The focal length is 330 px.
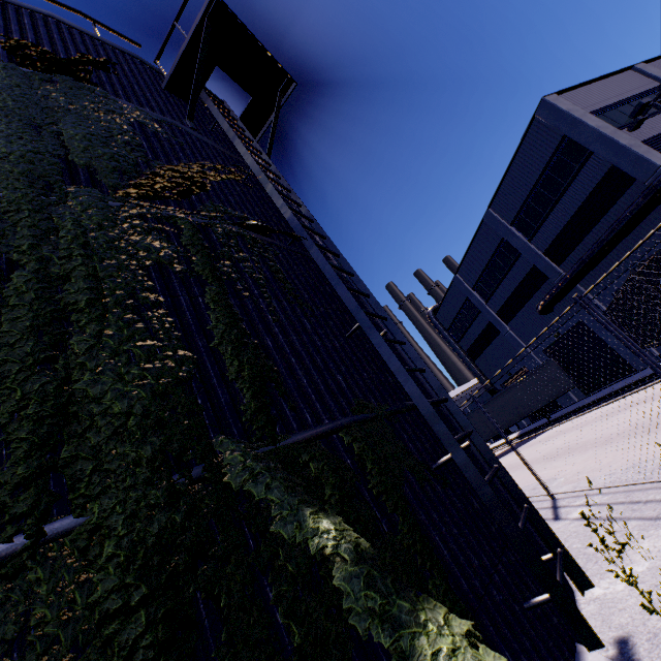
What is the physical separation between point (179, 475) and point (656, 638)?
14.8ft

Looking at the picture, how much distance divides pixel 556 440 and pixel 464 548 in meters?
17.4

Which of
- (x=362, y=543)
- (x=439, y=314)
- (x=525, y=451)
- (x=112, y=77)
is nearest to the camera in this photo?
(x=362, y=543)

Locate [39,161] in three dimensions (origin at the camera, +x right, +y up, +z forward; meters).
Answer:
(-2.96, 1.72, 3.37)

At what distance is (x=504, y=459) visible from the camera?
22.0 meters

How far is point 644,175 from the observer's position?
1672 cm

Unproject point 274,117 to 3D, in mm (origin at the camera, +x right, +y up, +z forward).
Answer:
(-1404, 5319, 8242)

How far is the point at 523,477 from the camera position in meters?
13.4

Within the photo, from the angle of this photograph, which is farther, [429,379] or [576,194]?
[576,194]

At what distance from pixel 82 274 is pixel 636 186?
80.1 feet

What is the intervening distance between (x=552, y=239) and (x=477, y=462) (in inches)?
923

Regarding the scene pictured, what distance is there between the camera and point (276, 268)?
4.55 m

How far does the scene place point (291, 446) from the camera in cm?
273

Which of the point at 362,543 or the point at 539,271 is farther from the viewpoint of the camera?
the point at 539,271

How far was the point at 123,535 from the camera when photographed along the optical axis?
5.87ft

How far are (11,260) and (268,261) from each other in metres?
2.57

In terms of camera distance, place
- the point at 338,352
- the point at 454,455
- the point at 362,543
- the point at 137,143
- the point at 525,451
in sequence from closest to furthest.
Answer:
1. the point at 362,543
2. the point at 454,455
3. the point at 338,352
4. the point at 137,143
5. the point at 525,451

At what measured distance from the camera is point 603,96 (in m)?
19.8

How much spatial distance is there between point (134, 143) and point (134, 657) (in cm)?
535

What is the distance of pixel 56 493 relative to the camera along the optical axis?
5.99 ft

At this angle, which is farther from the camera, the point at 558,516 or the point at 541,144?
the point at 541,144

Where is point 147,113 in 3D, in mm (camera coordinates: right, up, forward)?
(-3116, 3695, 5617)

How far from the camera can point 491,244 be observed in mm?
27734
